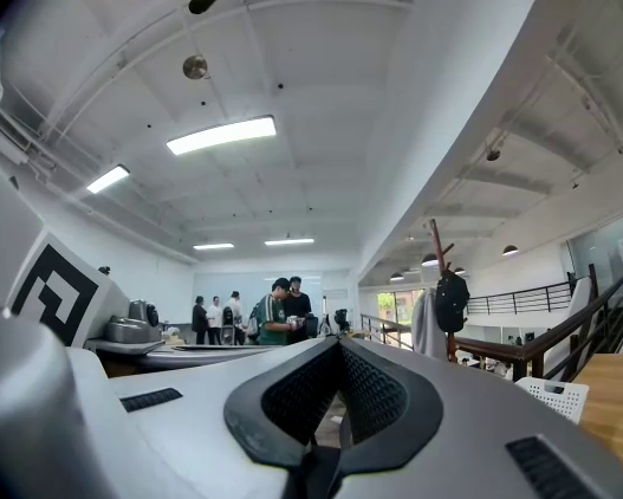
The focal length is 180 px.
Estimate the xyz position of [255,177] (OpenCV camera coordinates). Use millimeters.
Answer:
(-1103, -1379, 3310)

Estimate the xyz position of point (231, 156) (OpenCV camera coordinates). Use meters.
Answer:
(-1.393, -1.549, 2.746)

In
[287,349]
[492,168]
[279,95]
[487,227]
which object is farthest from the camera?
[487,227]

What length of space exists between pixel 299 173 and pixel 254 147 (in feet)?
3.067

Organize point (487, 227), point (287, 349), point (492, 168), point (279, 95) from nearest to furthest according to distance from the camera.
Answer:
point (287, 349) < point (279, 95) < point (492, 168) < point (487, 227)

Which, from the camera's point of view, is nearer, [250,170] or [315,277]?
[250,170]

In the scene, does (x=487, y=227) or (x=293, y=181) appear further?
(x=487, y=227)

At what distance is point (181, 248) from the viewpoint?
183.48 inches

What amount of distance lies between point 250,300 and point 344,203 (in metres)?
3.594

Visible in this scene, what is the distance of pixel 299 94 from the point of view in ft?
5.667

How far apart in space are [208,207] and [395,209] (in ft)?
14.161

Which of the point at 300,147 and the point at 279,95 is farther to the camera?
the point at 300,147

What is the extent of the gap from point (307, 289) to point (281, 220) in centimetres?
195.8

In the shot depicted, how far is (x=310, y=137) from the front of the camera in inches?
94.64

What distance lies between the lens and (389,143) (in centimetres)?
177.0

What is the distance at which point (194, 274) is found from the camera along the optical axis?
5200mm

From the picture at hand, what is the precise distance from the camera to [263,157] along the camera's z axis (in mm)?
2815

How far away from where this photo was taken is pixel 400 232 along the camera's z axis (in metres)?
1.974

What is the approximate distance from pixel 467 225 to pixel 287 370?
6146mm

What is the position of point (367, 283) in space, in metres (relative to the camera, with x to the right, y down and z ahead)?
(1.943, 1.203, 5.965)

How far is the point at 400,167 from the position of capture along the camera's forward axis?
5.128 ft

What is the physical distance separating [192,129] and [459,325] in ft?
11.181

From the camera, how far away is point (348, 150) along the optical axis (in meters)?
2.616
